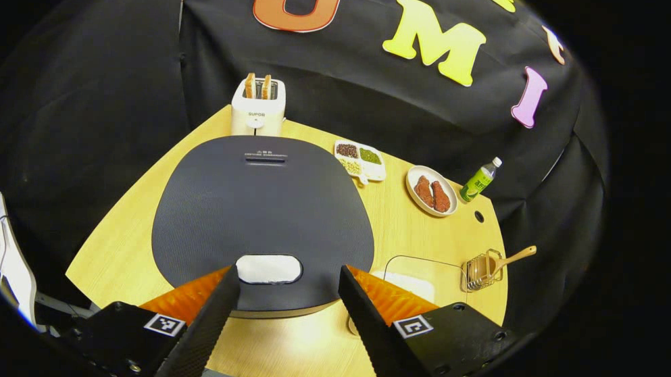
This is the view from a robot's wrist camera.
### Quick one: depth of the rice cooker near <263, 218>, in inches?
7.6 in.

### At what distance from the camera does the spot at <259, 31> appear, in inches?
19.3 in.

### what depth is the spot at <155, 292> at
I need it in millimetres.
212 mm.

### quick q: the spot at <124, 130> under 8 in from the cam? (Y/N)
N.

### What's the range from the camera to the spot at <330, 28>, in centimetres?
49.4 cm.

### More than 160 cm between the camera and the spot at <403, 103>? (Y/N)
N.

